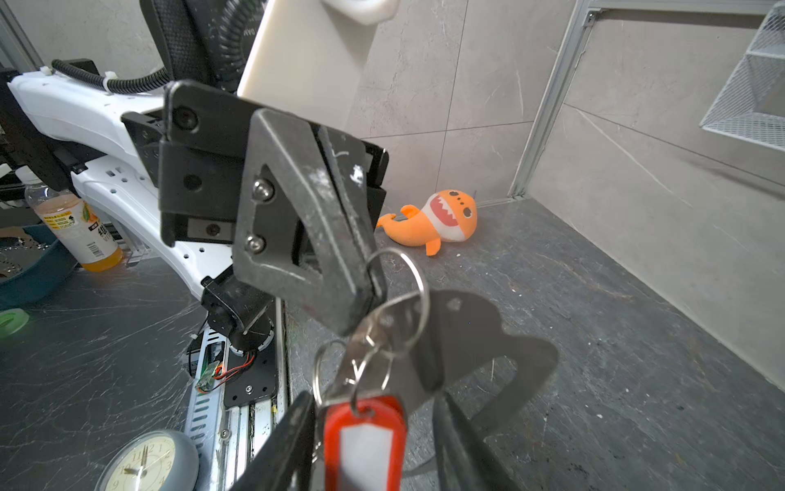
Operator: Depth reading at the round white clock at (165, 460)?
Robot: The depth is 0.295 meters.
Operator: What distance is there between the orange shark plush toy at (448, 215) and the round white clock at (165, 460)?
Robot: Close to 0.556 meters.
